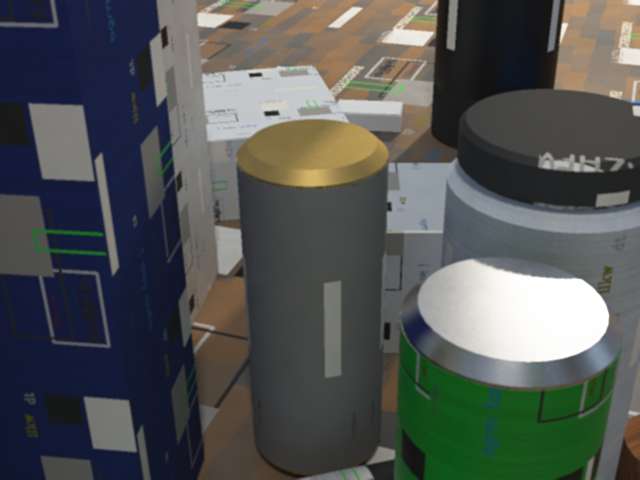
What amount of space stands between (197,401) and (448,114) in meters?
0.353

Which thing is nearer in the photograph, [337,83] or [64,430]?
[64,430]

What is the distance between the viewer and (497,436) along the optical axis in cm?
19.4

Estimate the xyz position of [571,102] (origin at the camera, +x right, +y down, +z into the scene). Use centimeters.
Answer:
(8.2, -4.5, 28.1)

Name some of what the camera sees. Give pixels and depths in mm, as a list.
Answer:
- block [373,114]: 650 mm

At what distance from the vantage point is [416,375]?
0.203 m

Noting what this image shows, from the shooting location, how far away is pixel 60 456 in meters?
0.270

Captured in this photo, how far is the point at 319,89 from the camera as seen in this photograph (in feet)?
1.904

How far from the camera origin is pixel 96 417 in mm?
260

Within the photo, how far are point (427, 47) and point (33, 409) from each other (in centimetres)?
66.2

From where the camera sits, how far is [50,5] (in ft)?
0.651

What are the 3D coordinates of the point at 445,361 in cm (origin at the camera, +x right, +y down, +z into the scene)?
(2.8, 2.7, 19.3)

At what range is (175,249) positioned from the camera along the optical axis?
0.294 metres

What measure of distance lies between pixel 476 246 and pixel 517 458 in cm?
8.3

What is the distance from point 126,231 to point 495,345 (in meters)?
0.111

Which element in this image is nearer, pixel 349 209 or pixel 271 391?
pixel 349 209

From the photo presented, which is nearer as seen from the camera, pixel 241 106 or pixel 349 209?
pixel 349 209

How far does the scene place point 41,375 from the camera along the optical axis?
0.255 m
